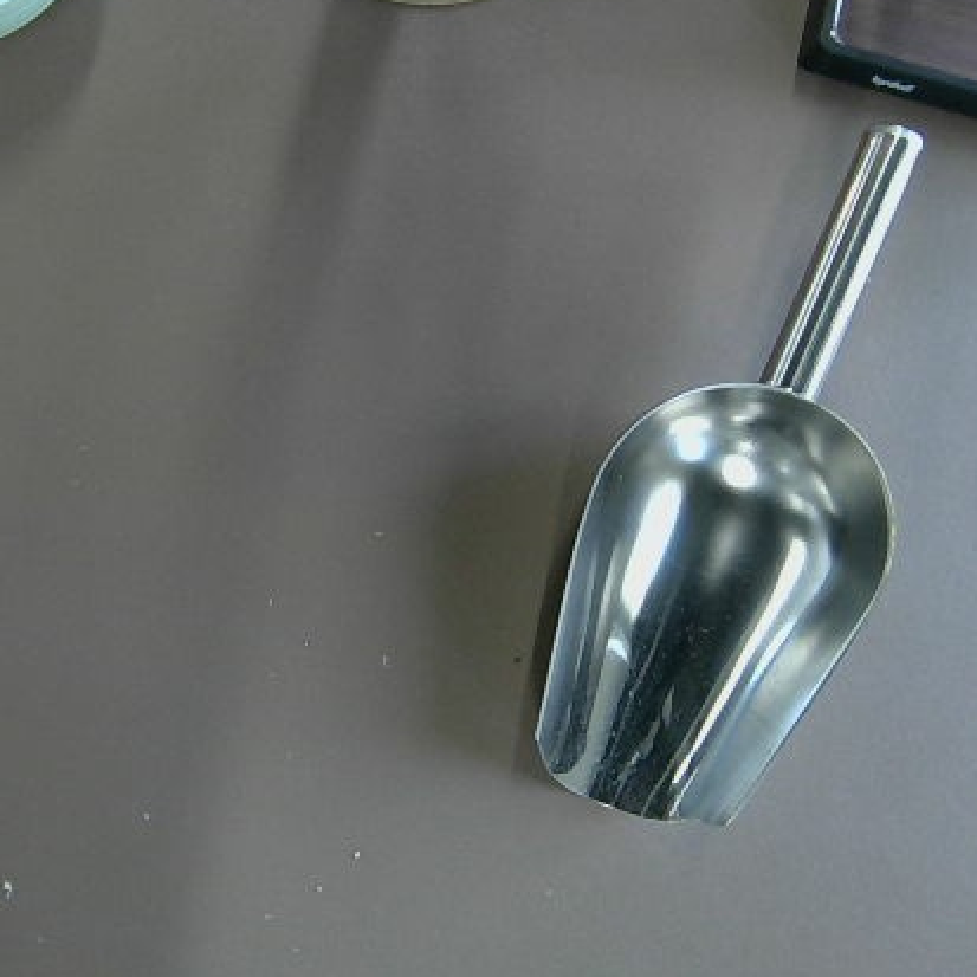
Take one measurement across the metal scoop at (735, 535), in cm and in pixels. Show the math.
Physical size ≈ 19.7 cm
Edge pixels: (603, 801), (874, 259)
Apparent size = √((874 - 603)² + (801 - 259)²) = 606 px
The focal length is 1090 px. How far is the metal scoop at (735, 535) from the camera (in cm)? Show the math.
Distance = focal length × physical size / apparent size = 1090 × 19.7 / 606 = 35.4 cm
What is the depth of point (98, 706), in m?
0.363
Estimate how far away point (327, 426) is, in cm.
38.2
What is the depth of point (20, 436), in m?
0.375
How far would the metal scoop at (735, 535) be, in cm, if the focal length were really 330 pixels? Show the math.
Distance = focal length × physical size / apparent size = 330 × 19.7 / 606 = 10.7 cm
